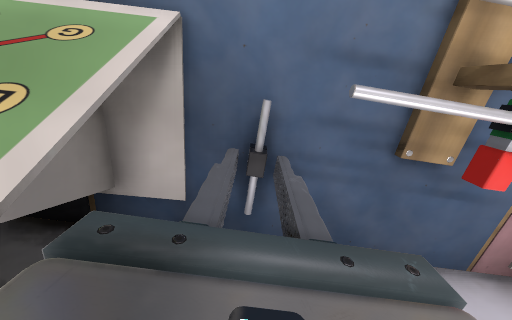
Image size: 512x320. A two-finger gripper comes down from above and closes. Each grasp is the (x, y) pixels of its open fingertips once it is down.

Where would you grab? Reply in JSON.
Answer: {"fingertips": [[237, 154], [274, 160]]}

